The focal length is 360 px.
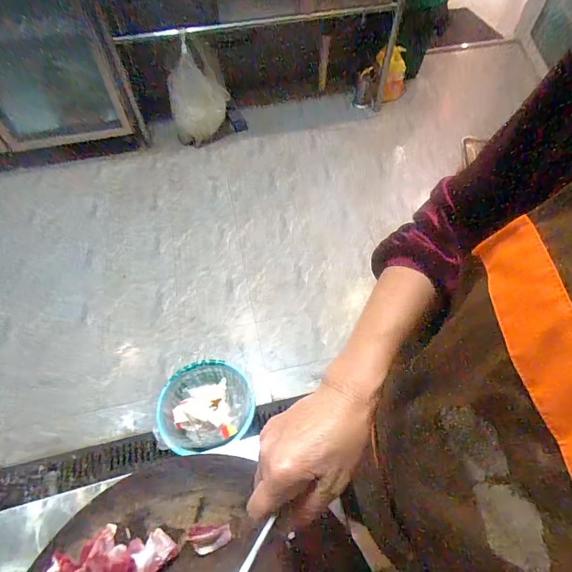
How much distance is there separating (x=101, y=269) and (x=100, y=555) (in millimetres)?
1338

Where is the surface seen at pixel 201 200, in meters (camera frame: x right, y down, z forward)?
(-0.373, -0.378, 1.586)

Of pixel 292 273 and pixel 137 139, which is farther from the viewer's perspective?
pixel 137 139

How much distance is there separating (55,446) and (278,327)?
2.745ft

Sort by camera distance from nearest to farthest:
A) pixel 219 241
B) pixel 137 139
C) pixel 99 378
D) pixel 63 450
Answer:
pixel 63 450
pixel 99 378
pixel 219 241
pixel 137 139

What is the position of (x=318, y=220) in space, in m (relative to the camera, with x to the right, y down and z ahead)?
(0.149, -0.297, 1.631)

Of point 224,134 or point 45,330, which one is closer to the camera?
point 45,330

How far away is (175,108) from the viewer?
5.755ft

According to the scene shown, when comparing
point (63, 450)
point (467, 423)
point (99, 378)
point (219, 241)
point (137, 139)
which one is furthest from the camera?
point (137, 139)

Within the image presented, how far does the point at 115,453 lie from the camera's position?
1.229m

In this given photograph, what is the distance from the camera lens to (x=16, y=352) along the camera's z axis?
4.205 ft

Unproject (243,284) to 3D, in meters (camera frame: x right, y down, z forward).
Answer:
(-0.173, -0.008, 1.466)

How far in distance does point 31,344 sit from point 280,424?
4.545 ft

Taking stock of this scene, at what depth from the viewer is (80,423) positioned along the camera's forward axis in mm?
1221

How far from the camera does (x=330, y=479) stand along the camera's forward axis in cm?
25.7

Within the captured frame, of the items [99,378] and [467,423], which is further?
[99,378]

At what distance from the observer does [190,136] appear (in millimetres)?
1894

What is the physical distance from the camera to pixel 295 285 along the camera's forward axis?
1386 millimetres

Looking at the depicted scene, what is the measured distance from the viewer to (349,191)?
1606 mm

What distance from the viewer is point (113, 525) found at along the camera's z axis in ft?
1.295

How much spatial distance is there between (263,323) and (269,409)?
314 millimetres

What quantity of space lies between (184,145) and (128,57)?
1.795ft

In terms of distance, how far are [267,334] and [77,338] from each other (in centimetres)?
72.2
